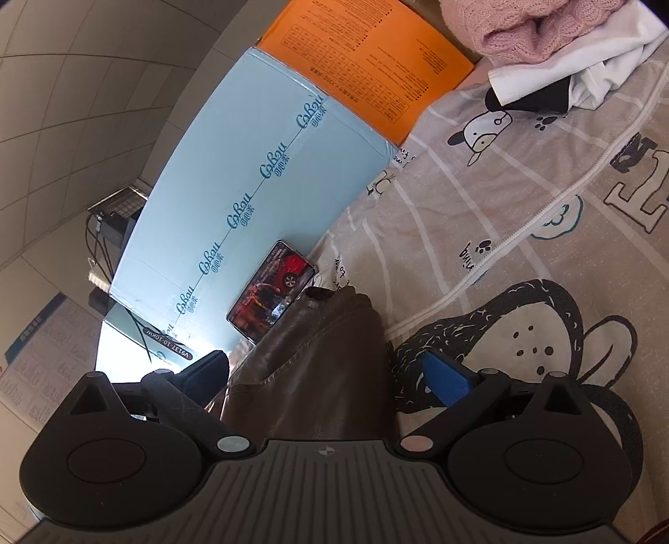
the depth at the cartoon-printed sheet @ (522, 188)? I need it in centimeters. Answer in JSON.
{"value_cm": 15.5}
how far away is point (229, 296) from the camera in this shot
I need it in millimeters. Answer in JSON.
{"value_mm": 464}
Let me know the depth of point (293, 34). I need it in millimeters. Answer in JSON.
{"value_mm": 358}
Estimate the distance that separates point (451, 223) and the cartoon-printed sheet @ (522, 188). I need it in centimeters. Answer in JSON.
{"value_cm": 6.1}
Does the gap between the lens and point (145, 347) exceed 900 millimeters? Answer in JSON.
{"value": false}
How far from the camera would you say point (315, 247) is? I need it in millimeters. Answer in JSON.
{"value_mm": 446}
